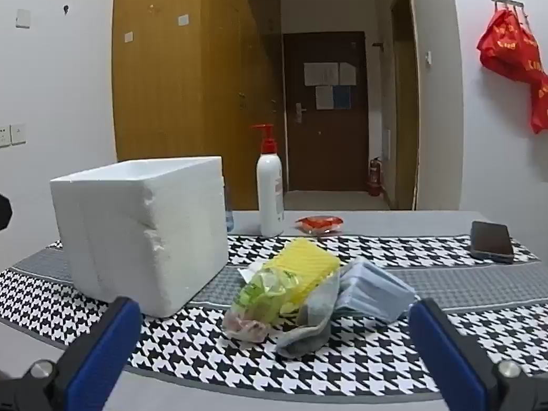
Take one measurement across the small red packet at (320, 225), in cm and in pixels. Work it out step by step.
Actual size ≈ 8.7 cm
Opposite edges: (296, 225), (342, 225)
Apparent size = 342 − 296 = 46 px
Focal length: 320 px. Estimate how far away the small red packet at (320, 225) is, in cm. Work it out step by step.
Distance = focal length × actual size / apparent size = 320 × 8.7 / 46 = 60.5 cm
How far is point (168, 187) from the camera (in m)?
0.330
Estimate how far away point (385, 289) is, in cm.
29.4
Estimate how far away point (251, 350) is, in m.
0.289
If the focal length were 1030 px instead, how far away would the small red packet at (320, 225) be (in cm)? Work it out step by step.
Distance = focal length × actual size / apparent size = 1030 × 8.7 / 46 = 194.8 cm
